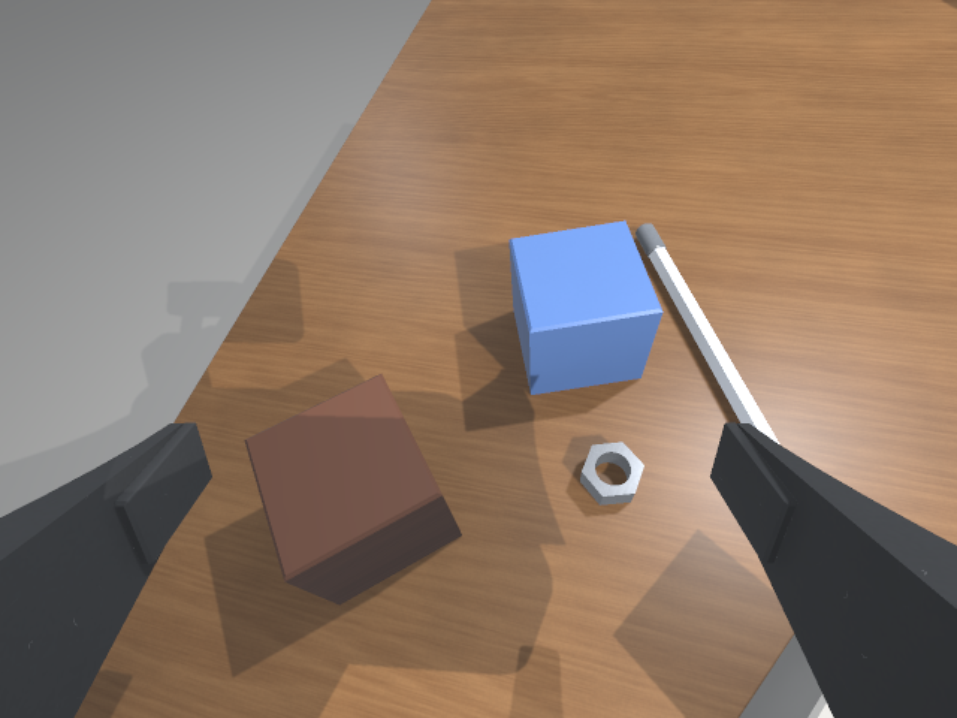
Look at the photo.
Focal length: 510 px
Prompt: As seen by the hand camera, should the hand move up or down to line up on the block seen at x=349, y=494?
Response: down

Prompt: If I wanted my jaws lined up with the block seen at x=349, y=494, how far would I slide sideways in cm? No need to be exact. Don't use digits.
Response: three centimetres to the left

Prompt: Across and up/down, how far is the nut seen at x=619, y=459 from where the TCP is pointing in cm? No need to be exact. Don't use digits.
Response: five centimetres to the right / four centimetres down

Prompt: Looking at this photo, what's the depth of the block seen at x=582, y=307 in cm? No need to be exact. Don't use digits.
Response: fifteen centimetres

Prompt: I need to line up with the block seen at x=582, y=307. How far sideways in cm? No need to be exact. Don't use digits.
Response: three centimetres to the right

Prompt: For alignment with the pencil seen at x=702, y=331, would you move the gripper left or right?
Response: right

